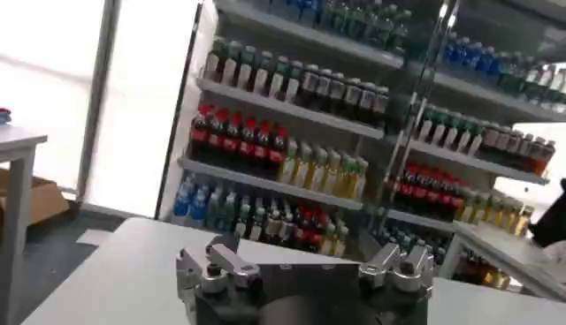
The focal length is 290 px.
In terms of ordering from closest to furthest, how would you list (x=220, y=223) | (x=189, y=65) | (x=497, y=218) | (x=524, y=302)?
(x=524, y=302)
(x=189, y=65)
(x=220, y=223)
(x=497, y=218)

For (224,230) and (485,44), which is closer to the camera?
(224,230)

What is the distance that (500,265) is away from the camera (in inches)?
43.20

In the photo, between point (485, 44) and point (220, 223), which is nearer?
point (220, 223)

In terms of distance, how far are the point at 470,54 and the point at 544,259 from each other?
37.80 inches

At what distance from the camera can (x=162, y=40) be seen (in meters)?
1.750

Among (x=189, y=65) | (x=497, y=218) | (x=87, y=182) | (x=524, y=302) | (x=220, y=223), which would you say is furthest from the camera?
(x=87, y=182)

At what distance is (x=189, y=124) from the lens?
4.262ft

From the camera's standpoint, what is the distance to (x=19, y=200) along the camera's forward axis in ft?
2.857

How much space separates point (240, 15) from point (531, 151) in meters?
1.612

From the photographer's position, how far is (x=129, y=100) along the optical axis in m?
1.797

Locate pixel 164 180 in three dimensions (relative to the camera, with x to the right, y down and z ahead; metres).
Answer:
(-0.496, 0.059, 1.205)

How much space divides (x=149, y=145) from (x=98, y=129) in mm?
314

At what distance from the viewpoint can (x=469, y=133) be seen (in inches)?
57.54

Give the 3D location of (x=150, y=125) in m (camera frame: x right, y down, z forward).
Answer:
(-0.841, -0.256, 1.838)

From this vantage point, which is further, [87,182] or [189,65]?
[87,182]

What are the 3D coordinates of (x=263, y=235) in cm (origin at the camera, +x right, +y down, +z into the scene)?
(-9.5, 33.0, 139.6)

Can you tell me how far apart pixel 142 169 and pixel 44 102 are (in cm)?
69.4

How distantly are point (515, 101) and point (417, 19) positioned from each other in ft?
2.112

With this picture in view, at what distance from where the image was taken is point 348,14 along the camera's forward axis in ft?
4.298

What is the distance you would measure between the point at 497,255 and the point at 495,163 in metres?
0.635

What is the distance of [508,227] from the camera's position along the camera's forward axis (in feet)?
5.025

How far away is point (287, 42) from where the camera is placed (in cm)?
149.7
